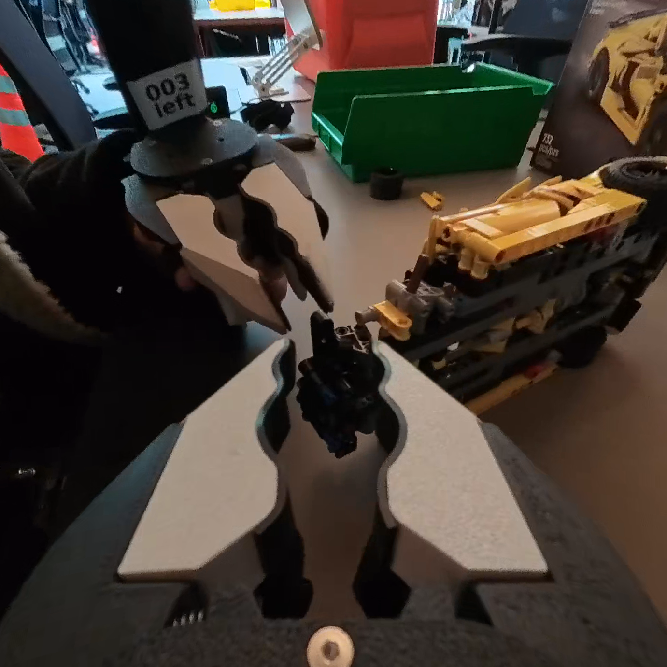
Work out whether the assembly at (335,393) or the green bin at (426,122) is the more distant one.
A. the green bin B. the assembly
A.
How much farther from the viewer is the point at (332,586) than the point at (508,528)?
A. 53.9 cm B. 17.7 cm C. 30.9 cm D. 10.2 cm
D.
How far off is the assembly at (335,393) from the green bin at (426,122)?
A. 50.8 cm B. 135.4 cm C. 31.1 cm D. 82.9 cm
A.
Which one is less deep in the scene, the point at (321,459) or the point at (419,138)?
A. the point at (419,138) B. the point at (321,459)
B.
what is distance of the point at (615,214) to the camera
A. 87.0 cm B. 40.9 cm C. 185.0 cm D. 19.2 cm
D.
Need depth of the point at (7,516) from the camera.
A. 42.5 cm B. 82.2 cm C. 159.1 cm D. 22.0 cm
D.
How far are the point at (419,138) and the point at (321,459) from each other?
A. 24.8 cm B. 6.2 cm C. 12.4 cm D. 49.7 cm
D.
